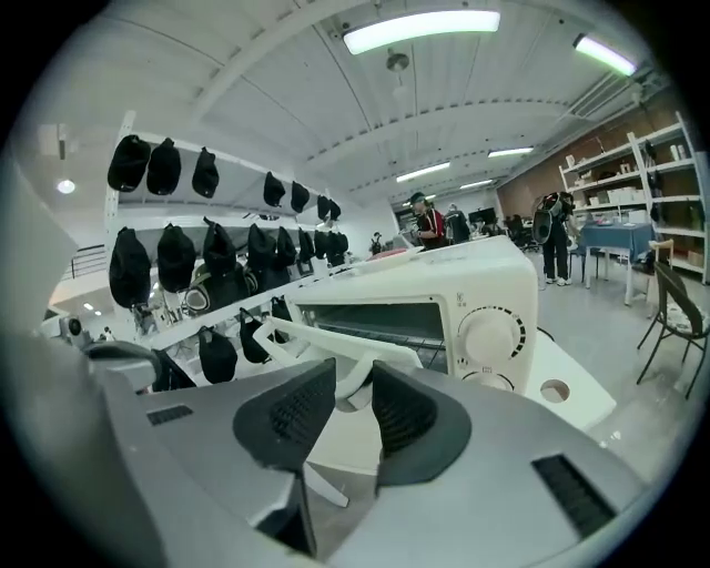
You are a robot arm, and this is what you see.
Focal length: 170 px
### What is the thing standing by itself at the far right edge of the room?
It is a chair with a dark back and thin legs.

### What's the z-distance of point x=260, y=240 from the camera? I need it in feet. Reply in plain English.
Point x=260, y=240 is at a depth of 2.7 feet.

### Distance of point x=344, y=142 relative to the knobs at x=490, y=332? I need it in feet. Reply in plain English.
Measured in 3D, the distance from the knobs at x=490, y=332 to point x=344, y=142 is 10.5 feet.

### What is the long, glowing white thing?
It is a ceiling light.

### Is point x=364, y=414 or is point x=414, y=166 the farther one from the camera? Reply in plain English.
Looking at point x=364, y=414 and point x=414, y=166, the one further back is point x=414, y=166.

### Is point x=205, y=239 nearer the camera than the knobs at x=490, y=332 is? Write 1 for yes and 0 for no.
0

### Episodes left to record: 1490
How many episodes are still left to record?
1490 episodes

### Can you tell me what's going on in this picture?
A gripper is holding the handle of a white toaster oven's open door in a large workshop-like room, with black bags or caps hanging on racks and a few people in the background.

